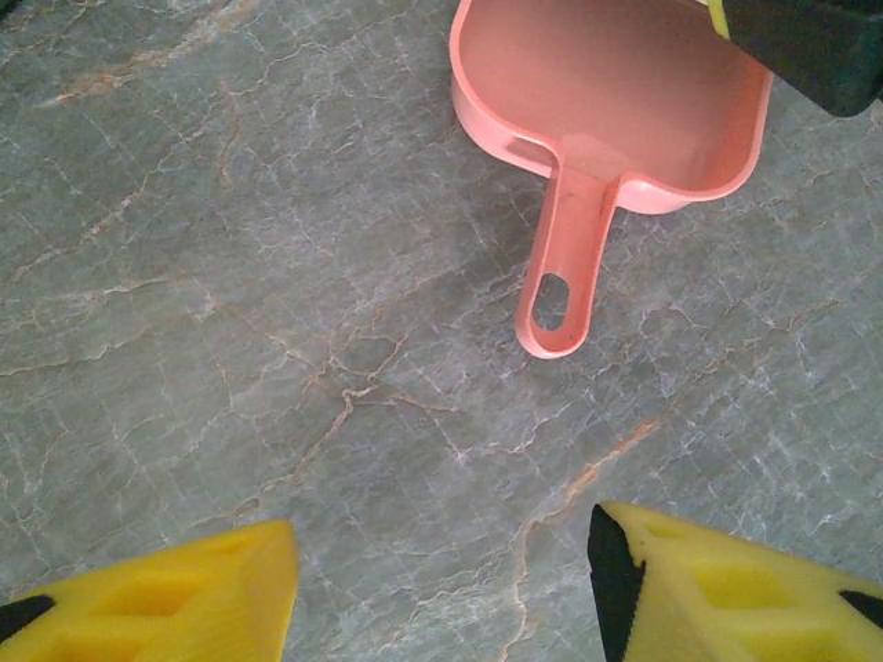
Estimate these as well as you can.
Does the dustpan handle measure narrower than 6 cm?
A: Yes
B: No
A
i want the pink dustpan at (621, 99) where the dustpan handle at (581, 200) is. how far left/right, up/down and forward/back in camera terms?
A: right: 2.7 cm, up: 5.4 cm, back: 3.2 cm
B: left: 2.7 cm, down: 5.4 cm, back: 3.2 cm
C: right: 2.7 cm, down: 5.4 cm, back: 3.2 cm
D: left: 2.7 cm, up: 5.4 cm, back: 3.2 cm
B
